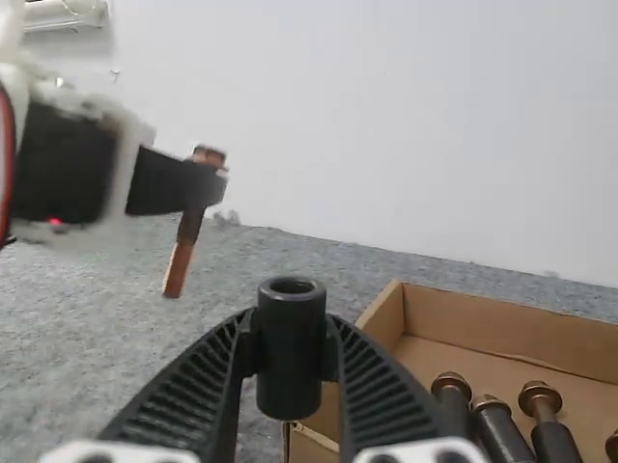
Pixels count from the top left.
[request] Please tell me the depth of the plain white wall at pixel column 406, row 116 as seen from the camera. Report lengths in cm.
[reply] Close to 41.0 centimetres.
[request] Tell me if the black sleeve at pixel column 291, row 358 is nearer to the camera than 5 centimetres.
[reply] no
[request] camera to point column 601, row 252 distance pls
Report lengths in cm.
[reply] It's 37.0 centimetres away.
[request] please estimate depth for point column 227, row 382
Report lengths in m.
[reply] The depth is 0.092 metres.
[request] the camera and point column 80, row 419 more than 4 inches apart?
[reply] yes
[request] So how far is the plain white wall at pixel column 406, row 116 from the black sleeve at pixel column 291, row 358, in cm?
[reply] Around 34.3 centimetres, point to point.
